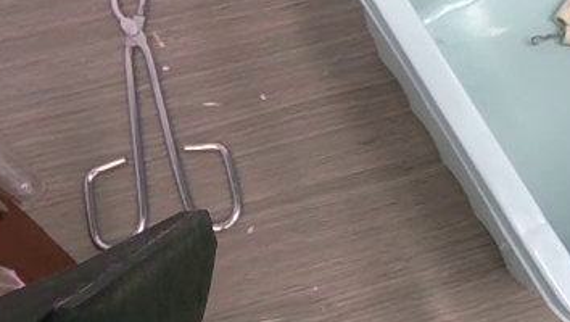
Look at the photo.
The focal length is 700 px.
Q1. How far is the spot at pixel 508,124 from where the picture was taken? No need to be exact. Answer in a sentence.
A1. The z-distance from the camera to the spot at pixel 508,124 is 37 cm.

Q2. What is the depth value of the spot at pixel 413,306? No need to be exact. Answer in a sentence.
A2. From the viewpoint of this photo, the spot at pixel 413,306 is 36 cm away.

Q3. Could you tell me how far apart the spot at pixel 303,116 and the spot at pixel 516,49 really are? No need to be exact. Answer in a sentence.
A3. The spot at pixel 303,116 and the spot at pixel 516,49 sit about 13 cm from each other.

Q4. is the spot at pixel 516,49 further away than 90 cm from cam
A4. No.

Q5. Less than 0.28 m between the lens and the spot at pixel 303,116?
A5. No.

